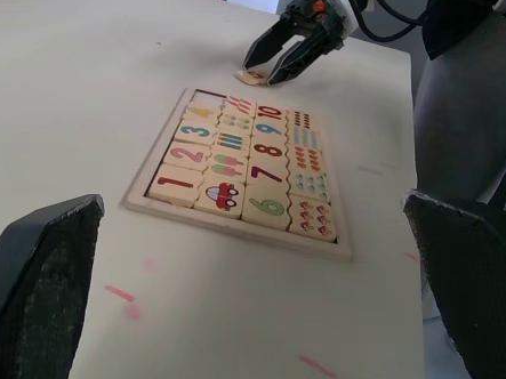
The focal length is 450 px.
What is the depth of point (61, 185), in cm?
24.0
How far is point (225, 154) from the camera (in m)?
0.314
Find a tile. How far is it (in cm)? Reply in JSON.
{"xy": [175, 184], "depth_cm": 26.7}
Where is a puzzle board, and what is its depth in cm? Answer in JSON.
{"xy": [237, 166], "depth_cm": 30.4}
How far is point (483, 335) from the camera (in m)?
0.074
